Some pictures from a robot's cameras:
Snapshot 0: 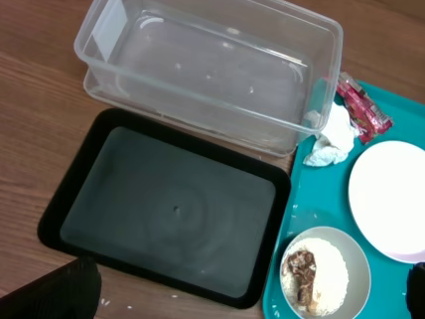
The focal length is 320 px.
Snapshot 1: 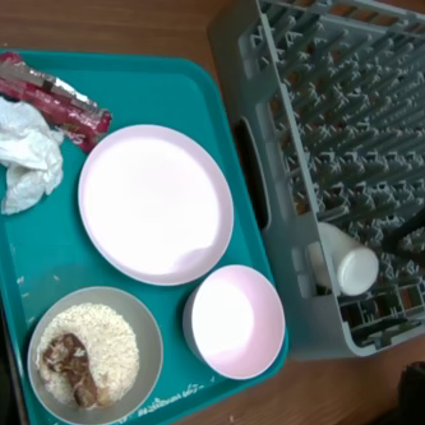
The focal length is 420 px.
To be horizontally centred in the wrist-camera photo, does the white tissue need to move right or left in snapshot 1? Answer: Right.
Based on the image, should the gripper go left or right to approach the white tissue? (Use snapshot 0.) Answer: Right.
